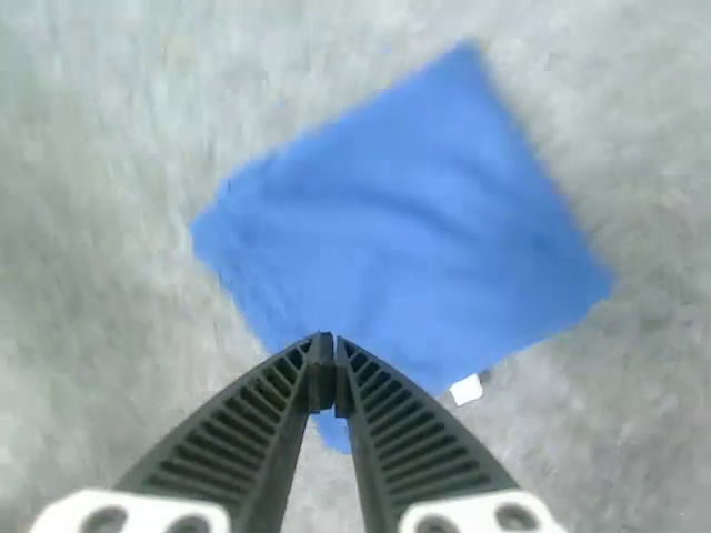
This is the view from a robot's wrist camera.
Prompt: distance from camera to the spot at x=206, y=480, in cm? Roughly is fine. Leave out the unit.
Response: 8

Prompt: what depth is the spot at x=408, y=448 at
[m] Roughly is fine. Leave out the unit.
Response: 0.09

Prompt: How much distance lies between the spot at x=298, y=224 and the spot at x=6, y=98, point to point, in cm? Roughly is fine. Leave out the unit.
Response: 18

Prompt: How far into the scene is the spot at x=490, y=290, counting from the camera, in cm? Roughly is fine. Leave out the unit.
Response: 27

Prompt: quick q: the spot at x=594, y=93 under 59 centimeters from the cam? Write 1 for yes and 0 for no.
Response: 1

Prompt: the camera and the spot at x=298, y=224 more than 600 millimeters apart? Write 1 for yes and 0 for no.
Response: 0

